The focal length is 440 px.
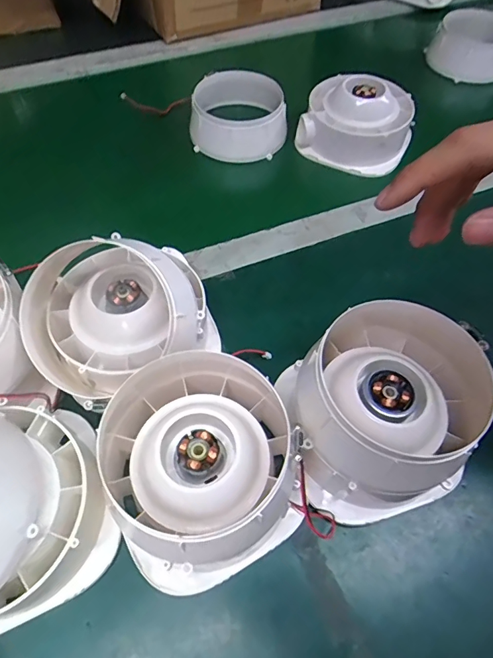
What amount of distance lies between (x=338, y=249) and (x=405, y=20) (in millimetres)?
636

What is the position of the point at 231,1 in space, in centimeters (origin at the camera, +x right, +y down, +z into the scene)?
(-2.3, -50.3, 68.1)

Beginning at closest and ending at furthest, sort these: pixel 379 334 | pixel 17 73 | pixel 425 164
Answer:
1. pixel 425 164
2. pixel 379 334
3. pixel 17 73

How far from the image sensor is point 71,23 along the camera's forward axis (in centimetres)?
70.1

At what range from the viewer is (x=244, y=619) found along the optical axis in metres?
0.293

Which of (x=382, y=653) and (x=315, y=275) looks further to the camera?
(x=315, y=275)

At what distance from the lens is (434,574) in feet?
1.013

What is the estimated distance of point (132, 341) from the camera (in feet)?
1.141

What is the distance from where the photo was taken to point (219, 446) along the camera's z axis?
0.295 metres

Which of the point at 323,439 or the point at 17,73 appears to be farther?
the point at 17,73

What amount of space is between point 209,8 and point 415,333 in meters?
0.619

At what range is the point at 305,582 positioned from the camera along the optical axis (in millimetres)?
305

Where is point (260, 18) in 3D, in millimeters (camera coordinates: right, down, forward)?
(23, -502, 716)

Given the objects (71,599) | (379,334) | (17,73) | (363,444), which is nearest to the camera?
(363,444)

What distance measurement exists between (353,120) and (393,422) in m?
0.390

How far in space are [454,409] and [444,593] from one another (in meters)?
0.125

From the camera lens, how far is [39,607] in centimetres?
29.0

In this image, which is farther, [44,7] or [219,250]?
[44,7]

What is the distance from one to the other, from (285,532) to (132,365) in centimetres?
17.0

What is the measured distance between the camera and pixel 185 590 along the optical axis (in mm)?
300

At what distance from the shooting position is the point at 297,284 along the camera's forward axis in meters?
0.450

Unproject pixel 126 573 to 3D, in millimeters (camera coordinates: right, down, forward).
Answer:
(-82, 168, 304)

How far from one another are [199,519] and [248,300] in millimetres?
222
